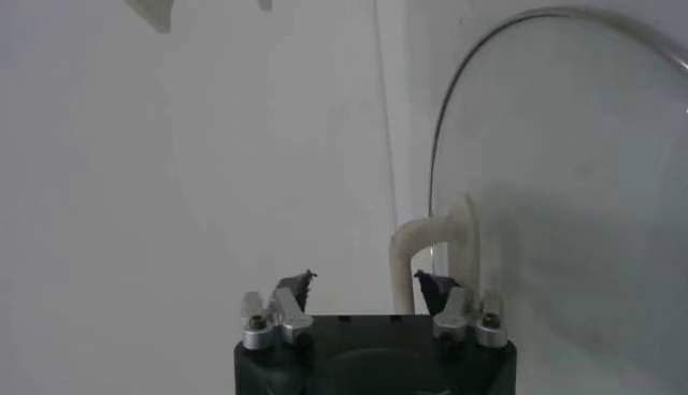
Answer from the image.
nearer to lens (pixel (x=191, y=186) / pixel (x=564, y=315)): Pixel (x=564, y=315)
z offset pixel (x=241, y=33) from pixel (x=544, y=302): 0.316m
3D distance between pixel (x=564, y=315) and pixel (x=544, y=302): 0.015m
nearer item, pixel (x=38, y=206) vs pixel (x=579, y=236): Pixel (x=579, y=236)
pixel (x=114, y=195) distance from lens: 0.495m
